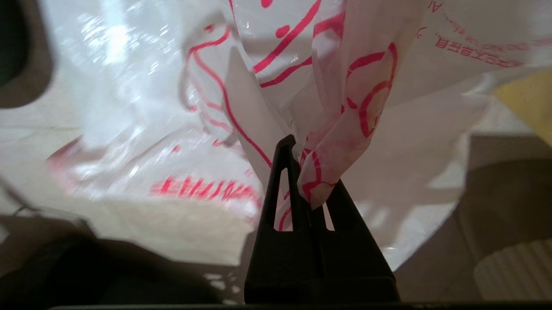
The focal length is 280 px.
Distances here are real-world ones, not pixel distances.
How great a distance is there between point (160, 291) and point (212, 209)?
25.0 centimetres

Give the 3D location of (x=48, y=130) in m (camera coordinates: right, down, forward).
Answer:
(-0.318, -0.034, 0.380)

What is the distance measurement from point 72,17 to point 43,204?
15.55 inches

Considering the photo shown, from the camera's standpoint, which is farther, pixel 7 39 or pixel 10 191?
pixel 10 191

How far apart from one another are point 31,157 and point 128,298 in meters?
0.30

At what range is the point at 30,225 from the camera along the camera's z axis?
1.820ft

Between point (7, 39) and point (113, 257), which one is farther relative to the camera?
point (113, 257)

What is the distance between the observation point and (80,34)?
28.2 cm

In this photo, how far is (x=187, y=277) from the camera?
618 millimetres

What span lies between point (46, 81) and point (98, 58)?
3.39 inches

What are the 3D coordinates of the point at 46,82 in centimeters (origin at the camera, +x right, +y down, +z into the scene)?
(-27.8, -8.8, 32.8)

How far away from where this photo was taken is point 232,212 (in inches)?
17.95

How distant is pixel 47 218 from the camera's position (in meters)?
0.53

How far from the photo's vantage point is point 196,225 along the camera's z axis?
0.49 meters

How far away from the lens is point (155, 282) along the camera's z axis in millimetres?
568

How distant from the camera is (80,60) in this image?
30.4 cm

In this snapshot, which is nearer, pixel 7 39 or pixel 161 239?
pixel 7 39

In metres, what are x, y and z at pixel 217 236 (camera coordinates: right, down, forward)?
(-0.110, 0.151, 0.511)

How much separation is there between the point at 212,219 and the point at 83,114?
0.812 ft

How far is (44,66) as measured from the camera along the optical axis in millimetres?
314
